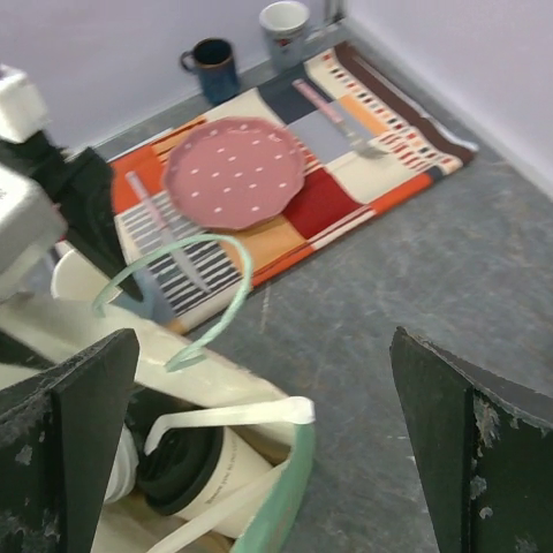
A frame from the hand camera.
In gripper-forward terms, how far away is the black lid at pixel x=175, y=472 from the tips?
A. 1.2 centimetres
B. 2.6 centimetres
B
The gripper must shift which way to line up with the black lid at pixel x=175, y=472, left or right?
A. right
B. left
B
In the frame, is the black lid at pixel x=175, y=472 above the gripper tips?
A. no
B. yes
A
